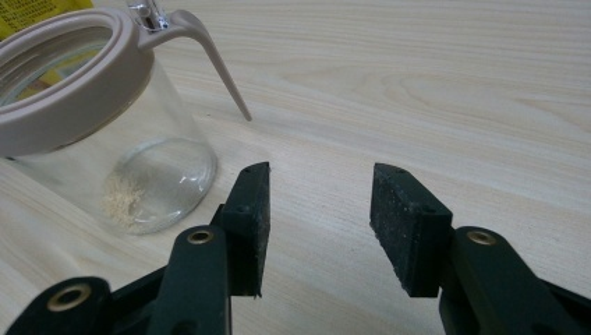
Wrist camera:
The surface at <188, 143> is at a depth of six inches.
From the lens, the jar at <105, 140> is about five inches away.
Between the surface at <240, 250> and the surface at <89, 177>, the one that lies farther from the camera is the surface at <89, 177>.
From the surface at <218, 250> to the surface at <188, 143> it is four inches.
Ranking the surface at <218, 250> and the surface at <142, 122> by depth, the farther comes out as the surface at <142, 122>.
The image puts the surface at <411, 88> at a depth of eight inches.
From the look of it, the surface at <205, 131> is nine inches from the camera.
